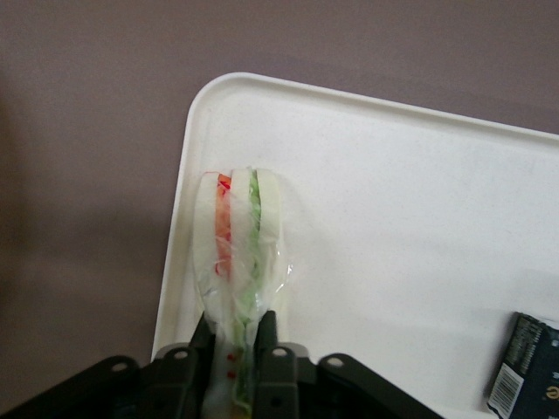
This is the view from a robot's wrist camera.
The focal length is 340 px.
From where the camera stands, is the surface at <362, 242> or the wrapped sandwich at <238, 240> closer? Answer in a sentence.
From the camera's viewpoint, the closer of the surface at <362, 242> and the wrapped sandwich at <238, 240> is the wrapped sandwich at <238, 240>.
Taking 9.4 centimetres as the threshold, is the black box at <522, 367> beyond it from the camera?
yes
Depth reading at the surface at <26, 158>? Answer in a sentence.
Relative to the camera, the surface at <26, 158> sits at a depth of 22.5 centimetres.
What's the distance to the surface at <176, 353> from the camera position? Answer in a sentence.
The surface at <176, 353> lies at roughly 11.5 centimetres from the camera.
